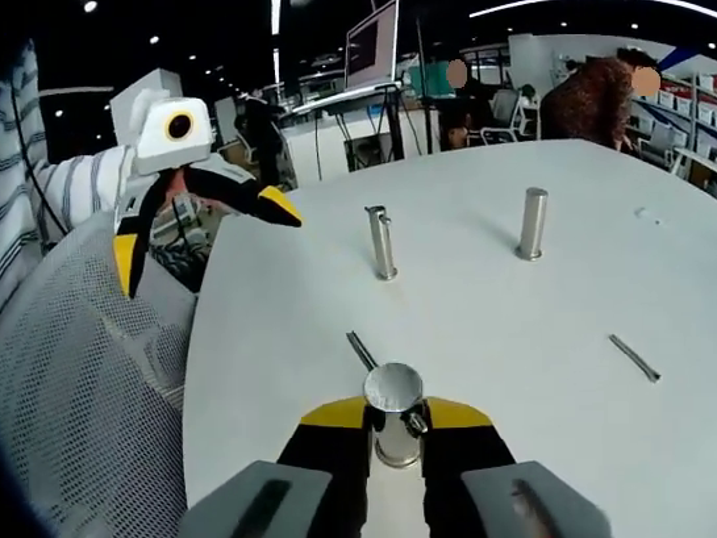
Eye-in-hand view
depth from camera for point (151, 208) 0.184 m
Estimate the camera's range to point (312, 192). 0.493 m
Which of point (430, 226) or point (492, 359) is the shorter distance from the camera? point (492, 359)
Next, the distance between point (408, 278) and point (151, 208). 0.232 m
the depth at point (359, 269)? 0.261 m
